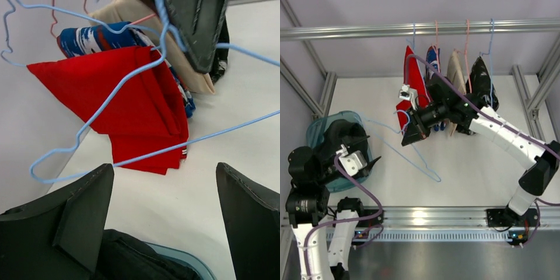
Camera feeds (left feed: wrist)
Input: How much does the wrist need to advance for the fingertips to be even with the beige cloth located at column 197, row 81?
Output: 14.5 inches forward.
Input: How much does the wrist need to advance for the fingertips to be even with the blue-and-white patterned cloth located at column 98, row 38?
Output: 13.4 inches forward.
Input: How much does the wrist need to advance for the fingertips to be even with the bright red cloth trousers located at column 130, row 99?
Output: 9.8 inches forward.
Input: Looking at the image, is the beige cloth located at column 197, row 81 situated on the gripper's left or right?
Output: It's right for the beige cloth located at column 197, row 81.
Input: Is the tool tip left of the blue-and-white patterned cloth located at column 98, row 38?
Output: No.
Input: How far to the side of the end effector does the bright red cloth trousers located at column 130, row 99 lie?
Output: 2.4 inches to the left.
